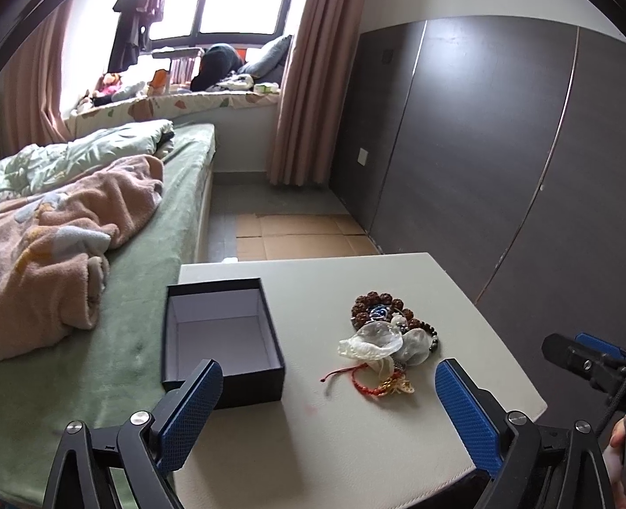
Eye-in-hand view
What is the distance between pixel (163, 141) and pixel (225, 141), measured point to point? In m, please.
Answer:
0.86
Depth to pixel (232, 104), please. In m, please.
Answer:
1.48
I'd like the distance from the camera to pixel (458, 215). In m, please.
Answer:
0.83
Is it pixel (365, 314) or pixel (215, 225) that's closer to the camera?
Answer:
pixel (365, 314)
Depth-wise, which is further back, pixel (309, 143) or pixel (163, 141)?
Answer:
pixel (309, 143)
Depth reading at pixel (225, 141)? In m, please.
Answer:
1.61
